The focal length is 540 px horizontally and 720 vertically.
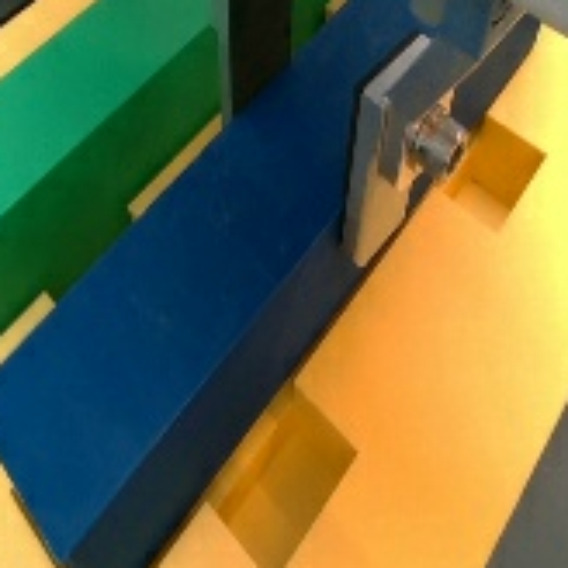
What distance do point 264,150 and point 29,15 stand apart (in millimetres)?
145

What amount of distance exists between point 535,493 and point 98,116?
17.1cm

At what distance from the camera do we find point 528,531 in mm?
183

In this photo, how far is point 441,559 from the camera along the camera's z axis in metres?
0.128

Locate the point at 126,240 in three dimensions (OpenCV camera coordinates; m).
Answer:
(-0.036, -0.008, 0.125)

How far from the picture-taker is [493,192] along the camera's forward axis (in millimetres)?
205

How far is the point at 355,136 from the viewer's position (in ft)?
0.371

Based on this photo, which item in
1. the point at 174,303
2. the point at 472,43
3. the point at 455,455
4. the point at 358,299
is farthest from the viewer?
the point at 358,299

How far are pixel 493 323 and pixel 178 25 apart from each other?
0.393 feet

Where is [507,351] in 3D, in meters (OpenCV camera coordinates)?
(0.062, 0.014, 0.151)

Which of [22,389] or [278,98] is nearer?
[22,389]

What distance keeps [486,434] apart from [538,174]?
74 mm

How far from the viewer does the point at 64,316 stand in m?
0.116

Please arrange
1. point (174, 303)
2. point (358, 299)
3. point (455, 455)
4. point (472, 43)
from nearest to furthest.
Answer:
point (472, 43), point (174, 303), point (455, 455), point (358, 299)

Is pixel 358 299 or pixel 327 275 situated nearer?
pixel 327 275

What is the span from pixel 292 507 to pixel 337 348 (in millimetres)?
39

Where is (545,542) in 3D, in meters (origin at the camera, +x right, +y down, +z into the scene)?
(0.087, 0.064, 0.181)

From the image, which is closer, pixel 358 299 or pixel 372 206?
pixel 372 206

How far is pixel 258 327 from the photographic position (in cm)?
12.0

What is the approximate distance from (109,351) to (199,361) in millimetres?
19

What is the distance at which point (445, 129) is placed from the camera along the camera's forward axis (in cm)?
10.4

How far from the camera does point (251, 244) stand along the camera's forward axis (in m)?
0.125

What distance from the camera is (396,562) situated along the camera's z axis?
12.8 cm
